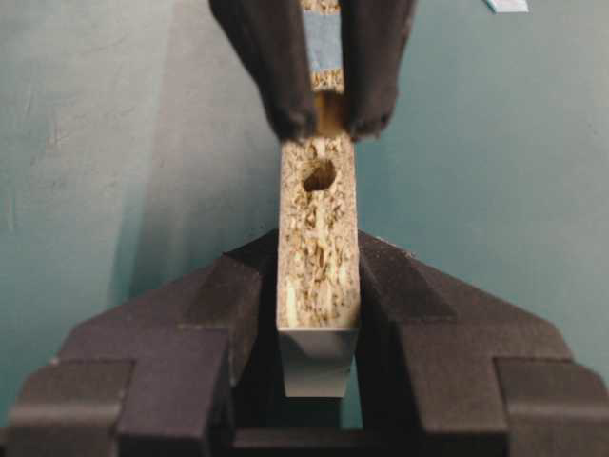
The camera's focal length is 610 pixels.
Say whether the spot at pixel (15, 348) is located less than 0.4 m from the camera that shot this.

Yes

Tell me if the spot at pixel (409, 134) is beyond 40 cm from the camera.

No

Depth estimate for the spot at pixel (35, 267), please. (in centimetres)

Approximately 18.9 cm.

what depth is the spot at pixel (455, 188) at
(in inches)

Somewhere near 8.2 in.

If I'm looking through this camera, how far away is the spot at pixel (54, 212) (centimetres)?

It's 20.0 cm away.

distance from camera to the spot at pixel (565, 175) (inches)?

Maybe 8.4 in.

